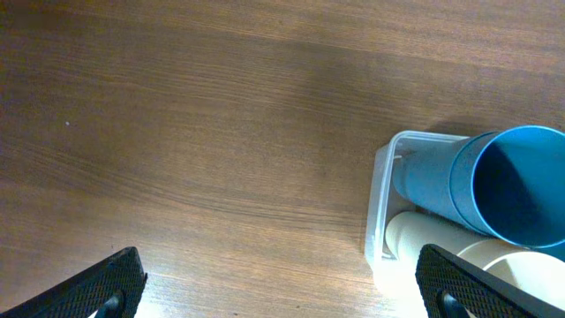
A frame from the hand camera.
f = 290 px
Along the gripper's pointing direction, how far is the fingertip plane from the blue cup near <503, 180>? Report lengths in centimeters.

about 15.8 centimeters

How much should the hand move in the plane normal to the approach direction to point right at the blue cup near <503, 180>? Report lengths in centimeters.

right 20.5 centimeters, down 6.1 centimeters

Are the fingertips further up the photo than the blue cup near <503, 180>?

no

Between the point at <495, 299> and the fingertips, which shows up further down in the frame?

the point at <495, 299>

